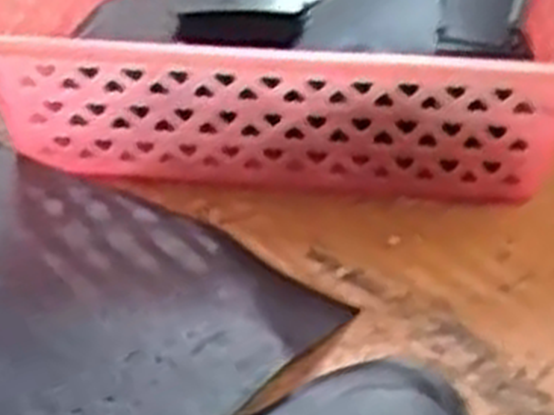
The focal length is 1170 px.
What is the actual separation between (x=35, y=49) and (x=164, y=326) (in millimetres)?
197

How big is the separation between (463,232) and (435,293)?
0.207 ft

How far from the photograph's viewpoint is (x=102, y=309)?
645mm

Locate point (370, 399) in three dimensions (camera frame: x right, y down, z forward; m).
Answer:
(0.047, 0.097, 0.592)

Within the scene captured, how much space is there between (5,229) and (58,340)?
111 mm

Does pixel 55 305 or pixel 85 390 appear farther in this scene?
pixel 55 305

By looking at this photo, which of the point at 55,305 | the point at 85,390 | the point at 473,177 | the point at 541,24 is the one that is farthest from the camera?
the point at 541,24

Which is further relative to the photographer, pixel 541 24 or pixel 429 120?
pixel 541 24

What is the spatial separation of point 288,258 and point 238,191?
0.237 ft

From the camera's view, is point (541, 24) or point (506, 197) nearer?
point (506, 197)

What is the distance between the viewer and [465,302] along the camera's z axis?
0.68 meters

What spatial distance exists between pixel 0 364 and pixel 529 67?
0.34 metres

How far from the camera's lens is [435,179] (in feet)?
2.46

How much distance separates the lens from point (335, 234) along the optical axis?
73.8 cm

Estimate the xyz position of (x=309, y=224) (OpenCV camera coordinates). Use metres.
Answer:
(0.021, 0.011, 0.749)

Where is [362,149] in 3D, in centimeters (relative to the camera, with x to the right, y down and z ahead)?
(5.4, -3.6, 73.3)

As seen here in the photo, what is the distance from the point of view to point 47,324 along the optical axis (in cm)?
64.0

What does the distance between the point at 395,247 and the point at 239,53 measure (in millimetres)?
152

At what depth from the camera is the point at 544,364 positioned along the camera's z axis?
2.072 feet

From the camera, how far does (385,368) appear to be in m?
0.62

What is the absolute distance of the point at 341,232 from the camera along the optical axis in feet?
2.43

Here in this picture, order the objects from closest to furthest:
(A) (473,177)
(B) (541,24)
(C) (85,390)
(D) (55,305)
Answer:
1. (C) (85,390)
2. (D) (55,305)
3. (A) (473,177)
4. (B) (541,24)

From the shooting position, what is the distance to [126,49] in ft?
2.27
